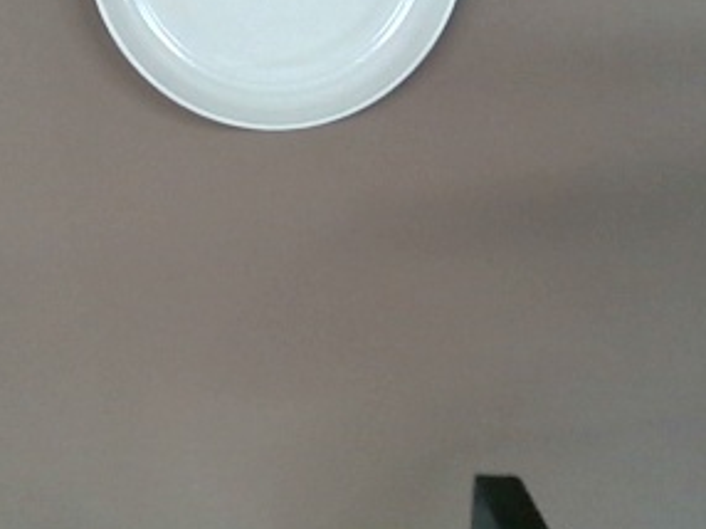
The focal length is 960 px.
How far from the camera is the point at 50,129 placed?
1.721 feet

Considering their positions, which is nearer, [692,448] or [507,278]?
[507,278]

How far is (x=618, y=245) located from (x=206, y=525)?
318 millimetres

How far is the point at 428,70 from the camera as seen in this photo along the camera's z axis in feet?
1.763

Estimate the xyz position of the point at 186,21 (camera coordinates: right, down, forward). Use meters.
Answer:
(-0.090, -0.132, 0.503)

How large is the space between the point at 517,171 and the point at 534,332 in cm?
10.6

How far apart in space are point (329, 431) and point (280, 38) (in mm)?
255

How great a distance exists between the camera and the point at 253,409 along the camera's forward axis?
24.10 inches

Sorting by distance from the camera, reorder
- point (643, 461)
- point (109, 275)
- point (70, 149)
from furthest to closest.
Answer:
point (643, 461), point (109, 275), point (70, 149)

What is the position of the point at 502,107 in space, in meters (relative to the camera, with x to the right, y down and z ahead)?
(0.085, -0.091, 0.551)

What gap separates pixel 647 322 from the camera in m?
0.620

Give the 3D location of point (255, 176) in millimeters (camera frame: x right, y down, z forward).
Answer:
(-57, -51, 550)

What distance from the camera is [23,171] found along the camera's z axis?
53.2 centimetres

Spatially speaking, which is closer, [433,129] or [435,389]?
[433,129]

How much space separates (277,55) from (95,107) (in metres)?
0.107

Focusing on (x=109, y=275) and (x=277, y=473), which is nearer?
(x=109, y=275)

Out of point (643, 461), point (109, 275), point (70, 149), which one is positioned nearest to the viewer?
point (70, 149)

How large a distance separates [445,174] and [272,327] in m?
0.140

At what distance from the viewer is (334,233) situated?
1.872ft

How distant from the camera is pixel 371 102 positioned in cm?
52.4

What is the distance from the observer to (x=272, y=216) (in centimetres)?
56.1

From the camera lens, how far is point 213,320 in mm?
584

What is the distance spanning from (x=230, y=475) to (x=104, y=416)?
9.0cm
